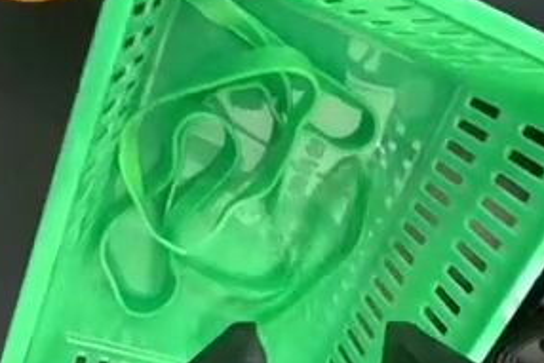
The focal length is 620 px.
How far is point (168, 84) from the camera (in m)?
0.165
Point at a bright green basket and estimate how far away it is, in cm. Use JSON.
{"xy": [343, 141], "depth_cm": 18.2}
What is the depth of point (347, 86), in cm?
17.5
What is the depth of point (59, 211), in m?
0.122
